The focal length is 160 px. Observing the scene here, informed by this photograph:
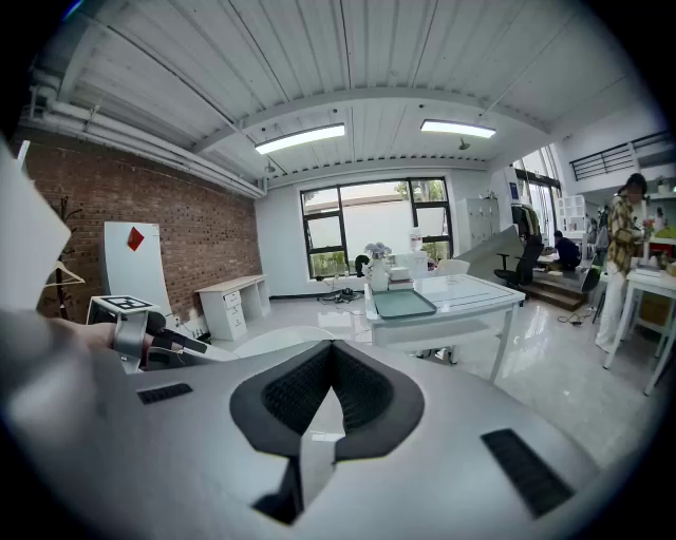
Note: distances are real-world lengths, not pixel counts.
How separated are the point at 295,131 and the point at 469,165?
3928 millimetres

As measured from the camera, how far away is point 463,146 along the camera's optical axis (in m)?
1.747

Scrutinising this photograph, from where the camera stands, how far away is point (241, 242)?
3151 millimetres

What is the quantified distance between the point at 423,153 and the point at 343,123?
229.6 cm

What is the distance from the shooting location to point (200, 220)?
6.871 feet

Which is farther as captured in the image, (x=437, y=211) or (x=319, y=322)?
(x=437, y=211)

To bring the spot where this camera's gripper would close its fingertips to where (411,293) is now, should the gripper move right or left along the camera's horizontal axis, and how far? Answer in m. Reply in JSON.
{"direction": "right", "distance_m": 0.439}

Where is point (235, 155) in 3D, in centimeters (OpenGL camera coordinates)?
(-178.6, 197.4, -222.8)

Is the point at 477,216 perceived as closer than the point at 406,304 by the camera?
No

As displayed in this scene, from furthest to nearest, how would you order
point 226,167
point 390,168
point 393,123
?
point 390,168, point 226,167, point 393,123

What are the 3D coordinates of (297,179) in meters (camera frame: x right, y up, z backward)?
(-0.878, 2.004, -3.387)

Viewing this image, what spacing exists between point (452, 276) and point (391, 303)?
2.281ft

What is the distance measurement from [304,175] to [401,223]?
2538mm

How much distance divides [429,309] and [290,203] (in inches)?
147.10

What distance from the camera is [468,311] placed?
54.7 centimetres

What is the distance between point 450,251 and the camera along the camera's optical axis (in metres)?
3.498

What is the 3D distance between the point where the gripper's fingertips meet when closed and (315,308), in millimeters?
3029

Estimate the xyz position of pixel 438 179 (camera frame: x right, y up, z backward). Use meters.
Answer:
(2.589, 2.159, -3.289)

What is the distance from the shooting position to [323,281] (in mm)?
3700

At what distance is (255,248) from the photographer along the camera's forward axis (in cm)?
362.9

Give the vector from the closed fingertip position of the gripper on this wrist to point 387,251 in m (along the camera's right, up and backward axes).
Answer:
(0.309, 0.138, -0.794)

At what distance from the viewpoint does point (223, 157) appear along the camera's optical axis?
2.180m

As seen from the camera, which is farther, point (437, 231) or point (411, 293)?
point (437, 231)

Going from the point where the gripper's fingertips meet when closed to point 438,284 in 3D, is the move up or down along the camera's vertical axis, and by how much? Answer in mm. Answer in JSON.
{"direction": "down", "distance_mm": 68}

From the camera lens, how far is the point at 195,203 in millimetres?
1990

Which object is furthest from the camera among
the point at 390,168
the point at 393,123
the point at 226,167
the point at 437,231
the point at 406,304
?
the point at 437,231

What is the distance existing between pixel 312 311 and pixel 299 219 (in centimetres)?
212.0
